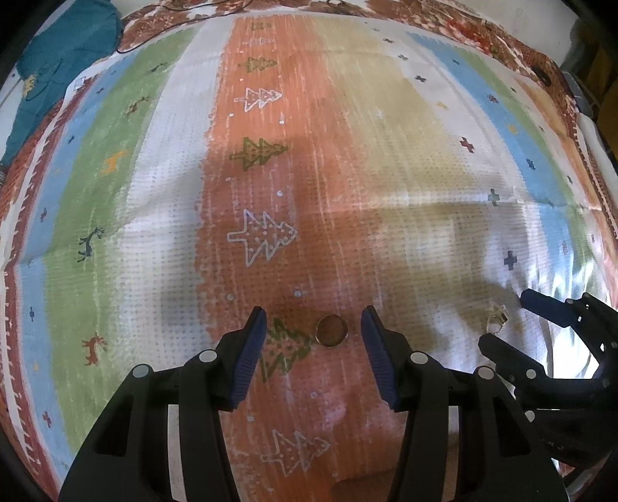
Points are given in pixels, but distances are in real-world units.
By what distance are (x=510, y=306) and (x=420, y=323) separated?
93mm

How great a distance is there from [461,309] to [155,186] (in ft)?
0.780

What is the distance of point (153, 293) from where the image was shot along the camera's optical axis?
0.406ft

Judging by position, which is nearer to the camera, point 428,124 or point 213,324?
point 213,324

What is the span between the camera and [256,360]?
0.097 m

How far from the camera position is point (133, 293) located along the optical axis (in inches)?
4.79

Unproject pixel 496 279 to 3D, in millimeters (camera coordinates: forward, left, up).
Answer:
(145, -144, -19)

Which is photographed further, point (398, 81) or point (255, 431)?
point (398, 81)

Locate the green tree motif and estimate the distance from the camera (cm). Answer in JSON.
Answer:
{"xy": [286, 348], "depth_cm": 12.6}

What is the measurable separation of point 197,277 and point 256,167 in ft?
0.276

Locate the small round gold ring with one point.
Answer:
[331, 330]

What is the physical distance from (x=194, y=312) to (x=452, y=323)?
0.165 metres

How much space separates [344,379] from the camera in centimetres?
12.3

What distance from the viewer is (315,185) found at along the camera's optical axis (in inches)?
6.08

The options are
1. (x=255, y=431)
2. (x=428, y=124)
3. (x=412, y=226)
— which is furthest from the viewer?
(x=428, y=124)

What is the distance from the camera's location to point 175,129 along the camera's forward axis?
159 mm

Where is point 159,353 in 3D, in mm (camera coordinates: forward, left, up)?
(114, 95, -61)

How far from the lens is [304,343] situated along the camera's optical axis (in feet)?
0.419

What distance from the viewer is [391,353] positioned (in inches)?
3.19
